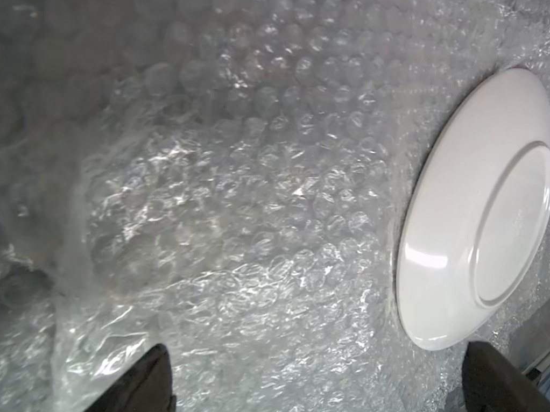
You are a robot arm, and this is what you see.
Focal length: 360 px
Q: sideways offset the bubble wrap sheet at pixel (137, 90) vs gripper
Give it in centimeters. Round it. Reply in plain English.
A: Estimate: 5 centimeters to the left.
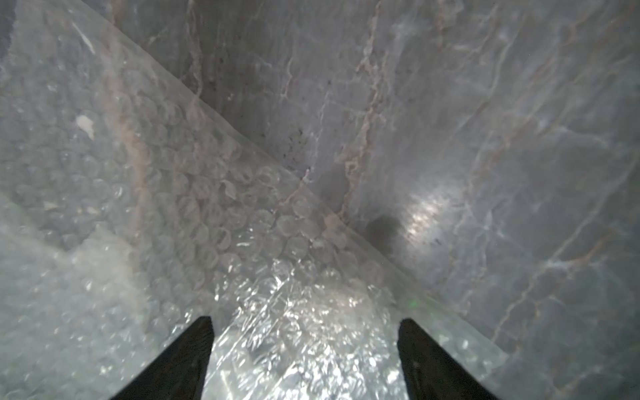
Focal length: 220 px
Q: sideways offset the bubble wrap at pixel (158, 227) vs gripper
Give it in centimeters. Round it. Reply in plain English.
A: Estimate: 7 centimeters to the left.
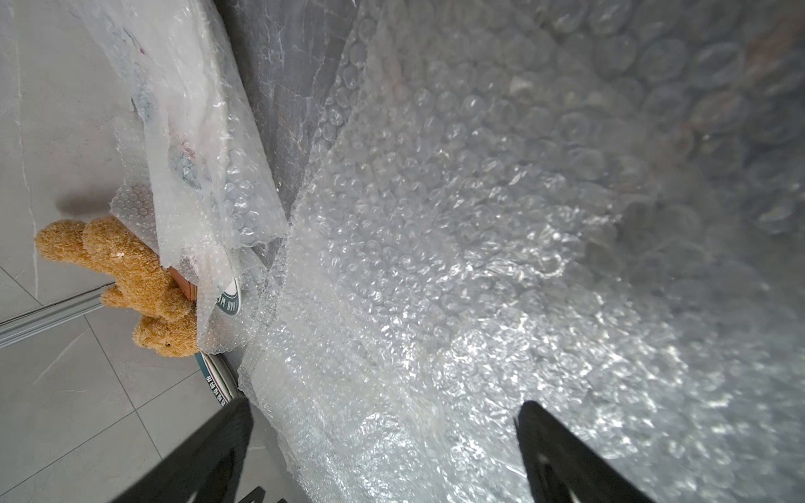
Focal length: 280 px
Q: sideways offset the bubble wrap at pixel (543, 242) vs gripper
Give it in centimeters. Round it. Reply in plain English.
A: Estimate: 6 centimeters to the right.
